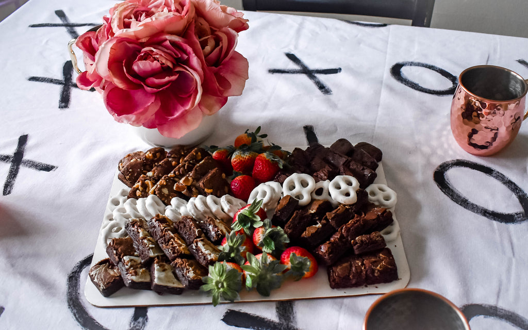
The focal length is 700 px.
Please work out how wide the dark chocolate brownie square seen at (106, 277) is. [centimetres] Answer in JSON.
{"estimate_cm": 3.4}
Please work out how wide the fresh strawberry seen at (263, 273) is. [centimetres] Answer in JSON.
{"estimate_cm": 4.0}
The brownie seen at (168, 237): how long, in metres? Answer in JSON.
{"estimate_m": 0.053}
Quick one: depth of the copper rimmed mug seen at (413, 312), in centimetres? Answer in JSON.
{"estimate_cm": 60.7}
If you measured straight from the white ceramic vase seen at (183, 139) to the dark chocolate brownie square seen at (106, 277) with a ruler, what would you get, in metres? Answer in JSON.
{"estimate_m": 0.214}
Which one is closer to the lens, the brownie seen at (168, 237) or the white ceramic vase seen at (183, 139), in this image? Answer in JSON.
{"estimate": "brownie"}
